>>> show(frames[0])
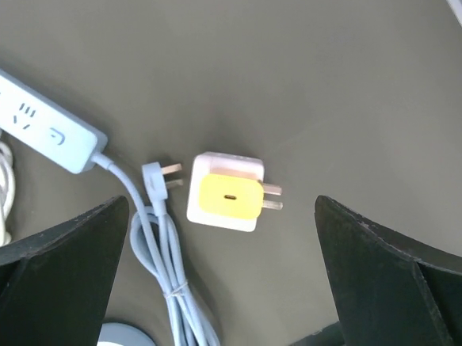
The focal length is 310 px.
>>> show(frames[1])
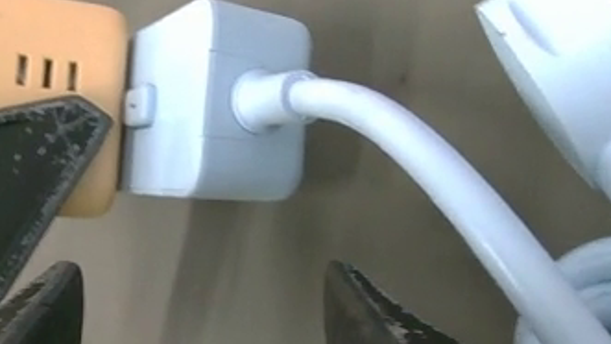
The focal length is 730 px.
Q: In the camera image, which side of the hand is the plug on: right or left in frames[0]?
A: Left
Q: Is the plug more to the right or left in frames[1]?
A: Left
